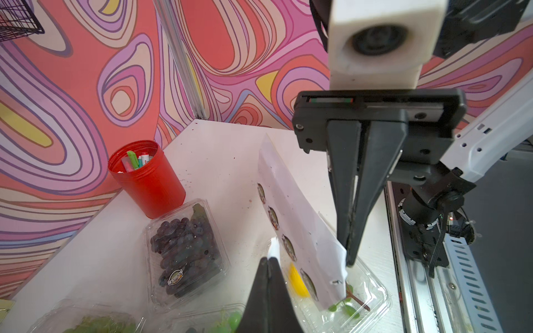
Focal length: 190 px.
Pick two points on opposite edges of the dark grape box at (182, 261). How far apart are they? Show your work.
Physical span: about 16.8 cm
Edge pixels: (164, 214), (195, 293)
Apparent span = sqrt((195 - 164)^2 + (293 - 214)^2) = 85 px
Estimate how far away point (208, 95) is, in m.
0.790
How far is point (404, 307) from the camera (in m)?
0.318
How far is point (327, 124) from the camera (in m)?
0.126
